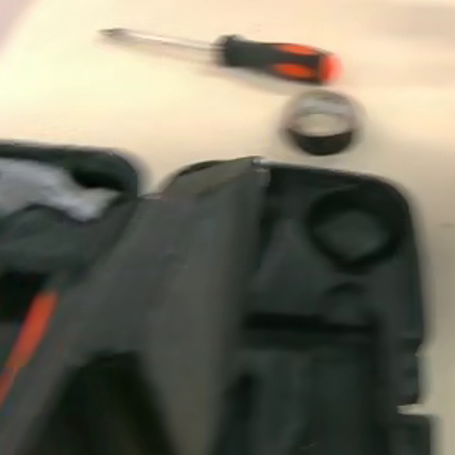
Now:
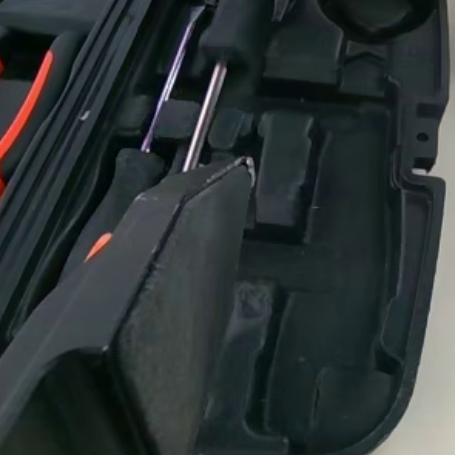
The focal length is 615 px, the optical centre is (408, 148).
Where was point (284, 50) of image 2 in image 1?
[272, 284]
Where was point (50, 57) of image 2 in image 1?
[42, 298]
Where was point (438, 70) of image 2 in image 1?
[415, 300]
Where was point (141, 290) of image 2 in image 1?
on the gripper
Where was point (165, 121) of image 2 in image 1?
hidden
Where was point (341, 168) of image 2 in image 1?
[329, 403]
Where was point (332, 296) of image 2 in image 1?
out of view
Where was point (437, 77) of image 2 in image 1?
[414, 308]
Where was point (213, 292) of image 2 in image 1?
on the gripper
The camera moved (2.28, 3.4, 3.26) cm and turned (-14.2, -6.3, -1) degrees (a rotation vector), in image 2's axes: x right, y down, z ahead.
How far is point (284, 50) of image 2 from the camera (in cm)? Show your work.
Same point in image 1: (272, 284)
Lens distortion: small
With the camera's turn undone = (272, 284) rotated by (14.2, 6.3, 1) degrees = (343, 127)
Disparity in y = 127 - 50 = 77 px
Pixels from centre = 127 - 148 = -21 px
Depth = (focal length * move down - pixels from centre * move ahead) / disparity = (615 * 3.4 - (-21) * 3.26) / 77 = (2091 - (-68.46)) / 77 = 2159.46 / 77 = 28.0 cm
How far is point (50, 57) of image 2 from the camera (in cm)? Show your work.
Same point in image 1: (42, 298)
Lens distortion: too large to triangulate
Depth by eye ≈ 25.7 cm
